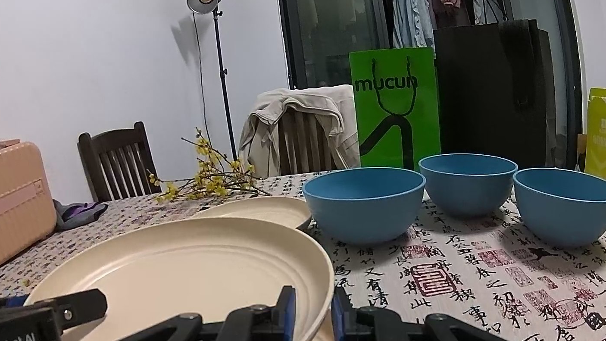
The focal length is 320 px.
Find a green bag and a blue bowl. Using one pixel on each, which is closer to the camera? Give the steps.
Green bag: pixel (394, 82), depth ~ 59.2 cm
Blue bowl: pixel (358, 205), depth ~ 32.4 cm
Comparison: 32.4 < 59.2
Closer to the camera: blue bowl
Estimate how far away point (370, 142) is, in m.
0.66
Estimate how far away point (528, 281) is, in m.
0.26
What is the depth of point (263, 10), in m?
1.75
